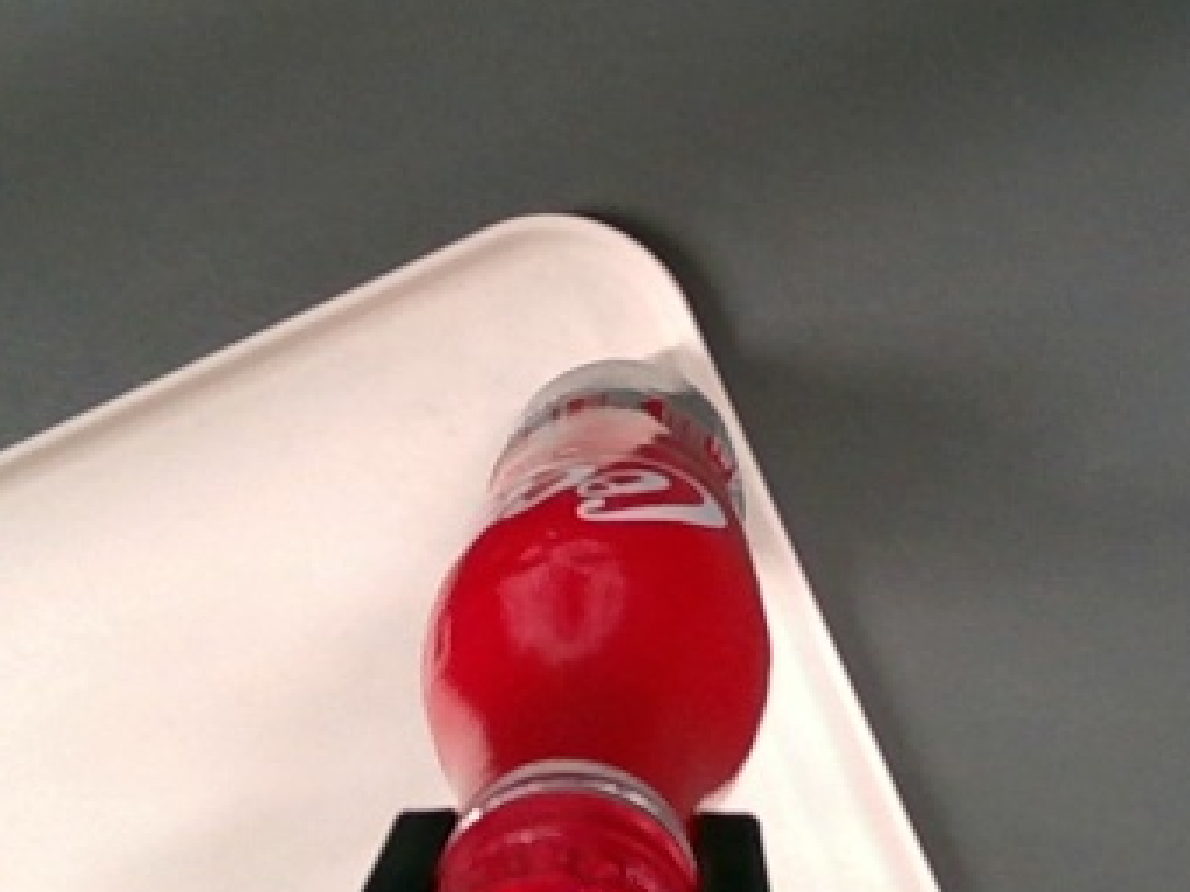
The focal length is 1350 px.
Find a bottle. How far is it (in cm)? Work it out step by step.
Position in the image: (600, 620)
Endpoints: (435, 738), (754, 738)
Size in the image = 754 − 435 = 319 px
Actual size ≈ 4.4 cm
Depth = focal length × actual size / size in the image = 1350 × 4.4 / 319 = 18.6 cm
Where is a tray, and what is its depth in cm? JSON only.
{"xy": [61, 725], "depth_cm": 34.3}
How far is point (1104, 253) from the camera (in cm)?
31.1
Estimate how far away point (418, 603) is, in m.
0.332
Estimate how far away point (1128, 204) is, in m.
0.309
